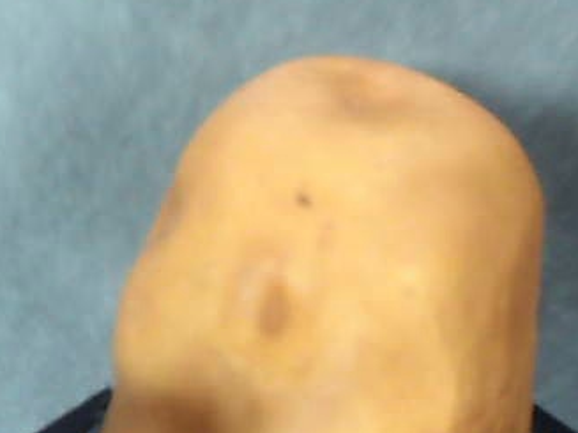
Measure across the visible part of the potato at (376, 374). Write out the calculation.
Real span ≈ 5.4 cm
Edge pixels: (113, 339), (532, 396)
Span in the image = √((532 − 113)² + (396 − 339)²) = 423 px
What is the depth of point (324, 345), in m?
0.086
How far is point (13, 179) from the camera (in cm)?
17.3
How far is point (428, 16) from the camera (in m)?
0.154
